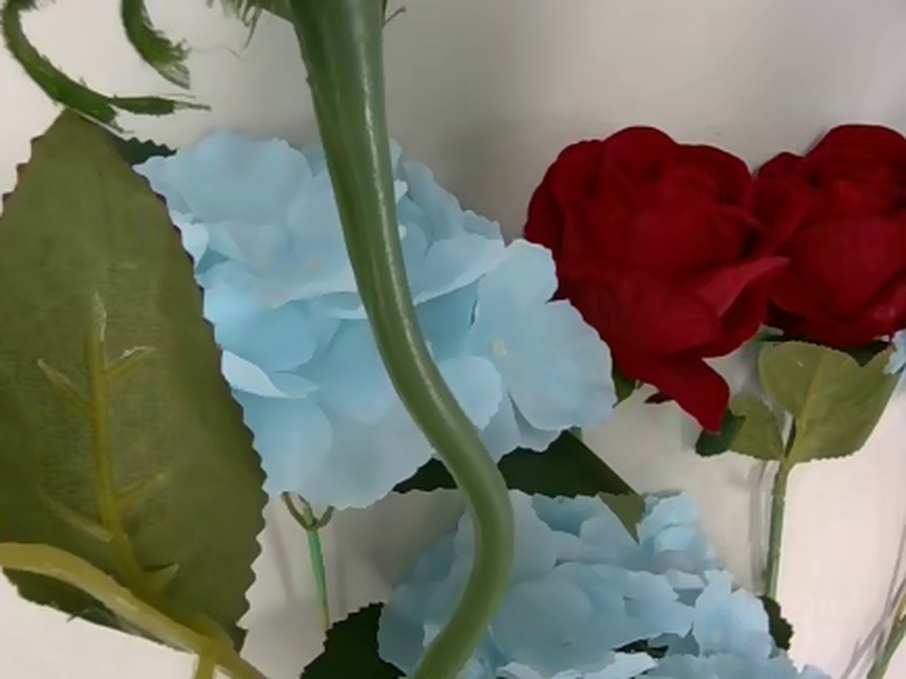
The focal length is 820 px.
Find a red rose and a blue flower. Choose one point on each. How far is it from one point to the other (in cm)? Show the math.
Red rose: pixel (671, 259), depth ≈ 22.9 cm
Blue flower: pixel (500, 330), depth ≈ 20.1 cm
Offset in the image plane ≈ 5.6 cm
Depth offset = 22.9 - 20.1 = 2.8 cm
Distance = sqrt(offset in the image plane^2 + depth offset^2) = sqrt(5.6^2 + 2.8^2) = 6.3 cm
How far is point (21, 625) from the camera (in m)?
0.264
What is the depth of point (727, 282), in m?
0.234
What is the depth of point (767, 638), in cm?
31.5
